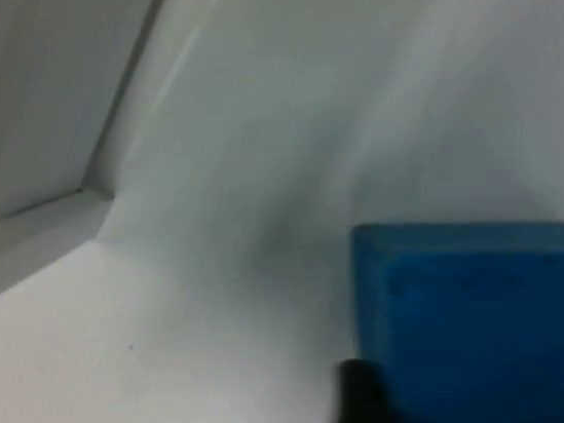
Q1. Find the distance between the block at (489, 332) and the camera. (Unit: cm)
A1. 9.7 centimeters

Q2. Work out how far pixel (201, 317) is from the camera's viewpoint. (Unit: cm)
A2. 14.8 centimeters

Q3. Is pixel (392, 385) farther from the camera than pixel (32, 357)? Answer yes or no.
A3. no

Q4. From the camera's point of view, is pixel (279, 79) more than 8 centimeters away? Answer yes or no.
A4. yes

